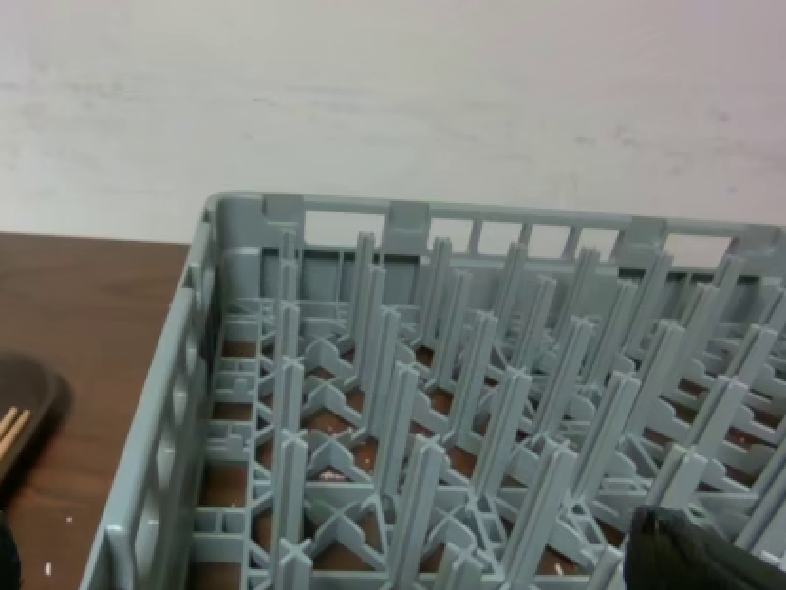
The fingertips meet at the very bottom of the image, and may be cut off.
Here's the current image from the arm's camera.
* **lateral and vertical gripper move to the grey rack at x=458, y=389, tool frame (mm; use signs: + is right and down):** 85, 103
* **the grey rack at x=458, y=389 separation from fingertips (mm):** 275
